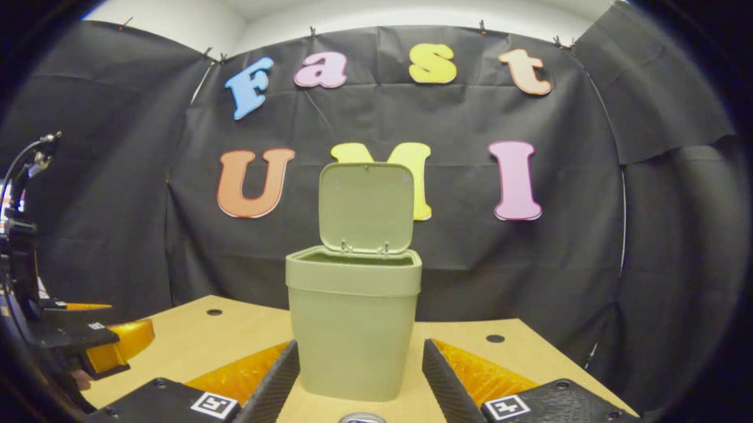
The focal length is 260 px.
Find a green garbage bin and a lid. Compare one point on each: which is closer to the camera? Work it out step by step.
Green garbage bin: at (353, 277), depth ≈ 34.8 cm
Lid: at (364, 188), depth ≈ 52.2 cm
Compare the depths: 34.8 < 52.2
Answer: green garbage bin
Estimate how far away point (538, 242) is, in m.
0.721
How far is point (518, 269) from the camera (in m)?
0.747
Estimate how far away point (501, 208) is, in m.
0.753
